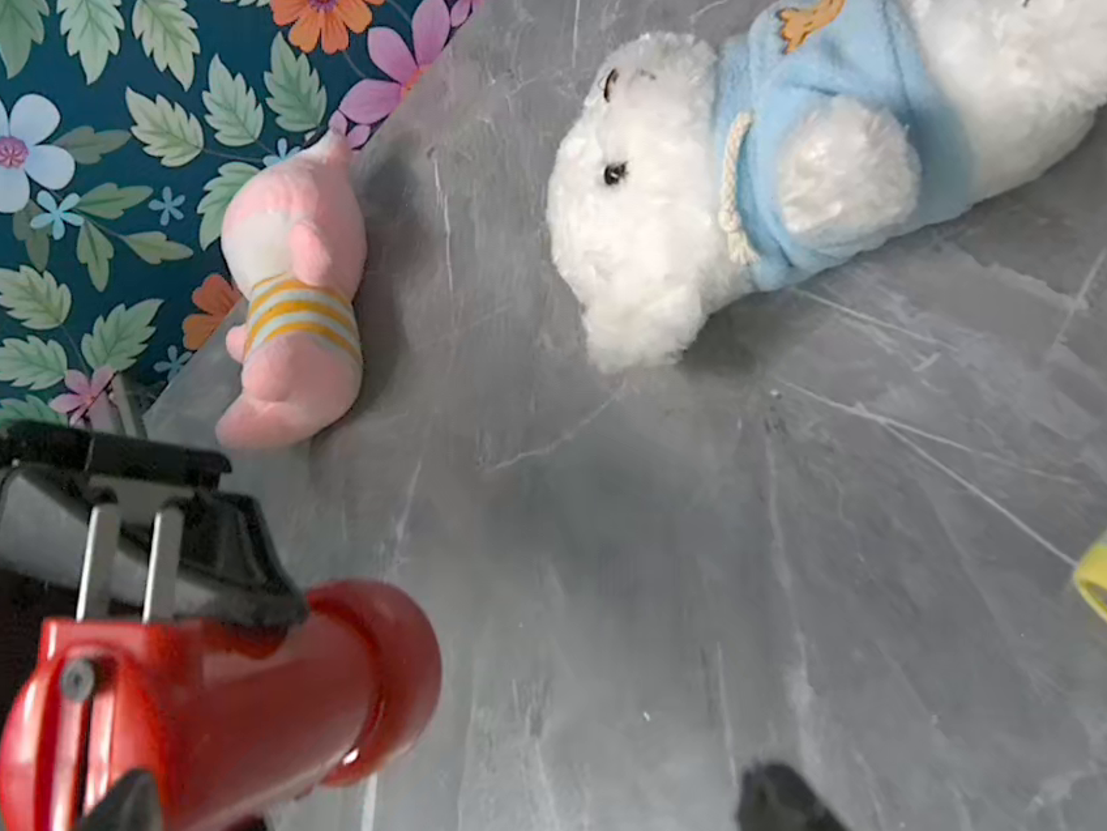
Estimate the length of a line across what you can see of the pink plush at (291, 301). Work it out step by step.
Actual size ≈ 16.9 cm
Edge pixels: (288, 445), (296, 156)
Size in the image = √((296 − 288)² + (445 − 156)²) = 289 px
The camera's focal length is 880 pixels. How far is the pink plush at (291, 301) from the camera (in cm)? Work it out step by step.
Distance from the camera = focal length × actual size / size in the image = 880 × 16.9 / 289 = 51.5 cm
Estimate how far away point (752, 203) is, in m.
0.341
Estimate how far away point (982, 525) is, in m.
0.309
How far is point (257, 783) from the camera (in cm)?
15.8
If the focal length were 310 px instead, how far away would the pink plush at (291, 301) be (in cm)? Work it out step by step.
Distance from the camera = focal length × actual size / size in the image = 310 × 16.9 / 289 = 18.1 cm
